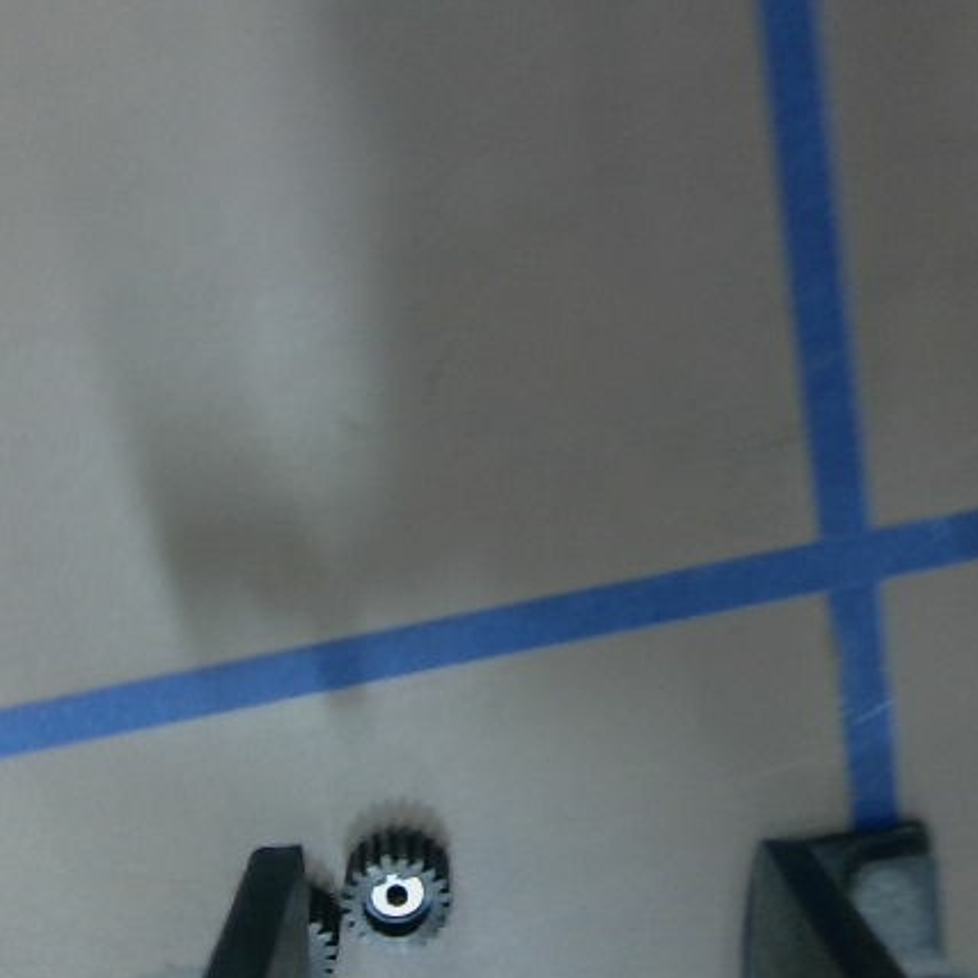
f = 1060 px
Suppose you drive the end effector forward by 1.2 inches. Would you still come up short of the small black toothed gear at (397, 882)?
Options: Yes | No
Yes
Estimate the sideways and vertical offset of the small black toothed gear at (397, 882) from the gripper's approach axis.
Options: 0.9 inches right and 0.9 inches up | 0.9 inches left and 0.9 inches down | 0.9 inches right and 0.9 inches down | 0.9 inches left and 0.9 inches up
0.9 inches left and 0.9 inches down
